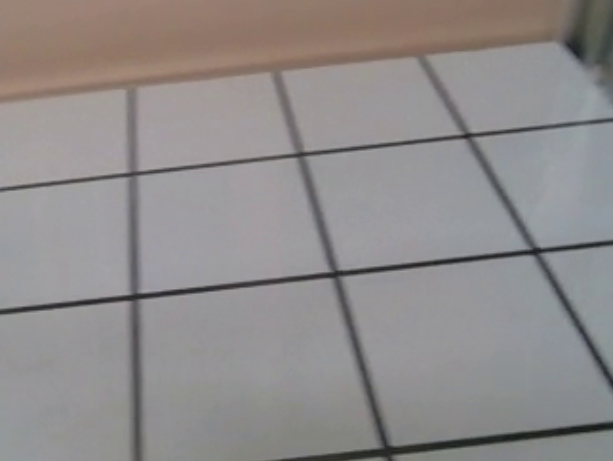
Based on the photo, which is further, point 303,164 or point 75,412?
point 303,164

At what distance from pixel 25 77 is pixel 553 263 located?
0.374 m

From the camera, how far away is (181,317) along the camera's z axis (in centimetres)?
35.7

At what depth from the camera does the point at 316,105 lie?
492mm

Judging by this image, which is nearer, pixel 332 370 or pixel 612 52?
pixel 332 370

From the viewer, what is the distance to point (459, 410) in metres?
0.323

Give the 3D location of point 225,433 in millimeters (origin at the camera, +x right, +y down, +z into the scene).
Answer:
(-34, 84, 310)

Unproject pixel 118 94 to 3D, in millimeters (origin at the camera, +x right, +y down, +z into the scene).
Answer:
(-128, -93, 504)

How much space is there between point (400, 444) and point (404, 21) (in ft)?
1.137

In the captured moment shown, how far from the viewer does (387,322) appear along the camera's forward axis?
357 millimetres

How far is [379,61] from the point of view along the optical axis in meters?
0.532

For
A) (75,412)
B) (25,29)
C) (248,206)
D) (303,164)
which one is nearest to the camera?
(75,412)

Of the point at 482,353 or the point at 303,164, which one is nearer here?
the point at 482,353

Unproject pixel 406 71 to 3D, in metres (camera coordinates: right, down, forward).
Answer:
(0.065, -0.106, 0.521)

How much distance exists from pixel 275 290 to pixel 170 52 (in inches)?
9.61

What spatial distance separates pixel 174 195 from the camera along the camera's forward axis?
0.424 meters

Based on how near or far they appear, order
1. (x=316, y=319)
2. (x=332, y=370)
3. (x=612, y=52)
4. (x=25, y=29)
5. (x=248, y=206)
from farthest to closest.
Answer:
(x=612, y=52)
(x=25, y=29)
(x=248, y=206)
(x=316, y=319)
(x=332, y=370)

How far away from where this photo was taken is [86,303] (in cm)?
36.1

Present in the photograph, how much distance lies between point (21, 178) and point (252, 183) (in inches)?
5.50

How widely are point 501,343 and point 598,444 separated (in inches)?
2.24

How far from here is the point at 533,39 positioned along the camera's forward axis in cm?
58.7

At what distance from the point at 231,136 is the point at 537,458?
256mm

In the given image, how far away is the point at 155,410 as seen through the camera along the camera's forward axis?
1.038 feet
